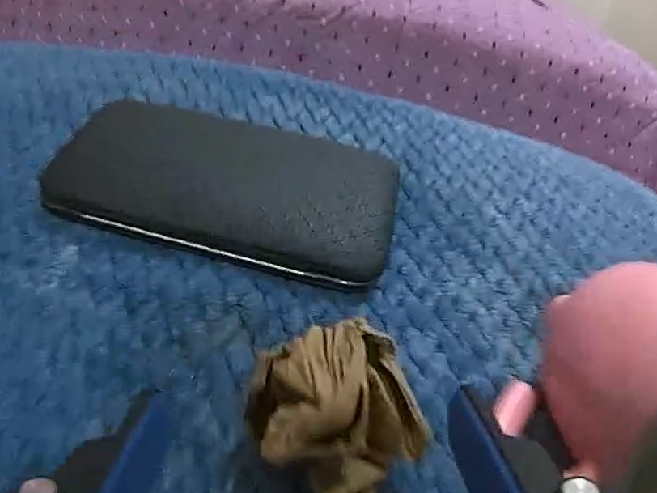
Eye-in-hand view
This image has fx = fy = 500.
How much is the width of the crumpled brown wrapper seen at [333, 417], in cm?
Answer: 4.4 cm.
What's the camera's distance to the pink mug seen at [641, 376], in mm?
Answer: 110 mm.
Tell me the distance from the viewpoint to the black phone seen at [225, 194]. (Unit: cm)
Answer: 20.3 cm.
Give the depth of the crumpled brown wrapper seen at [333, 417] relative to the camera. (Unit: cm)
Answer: 11.3 cm.
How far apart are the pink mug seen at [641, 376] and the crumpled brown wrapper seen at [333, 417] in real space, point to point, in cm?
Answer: 8.4 cm.
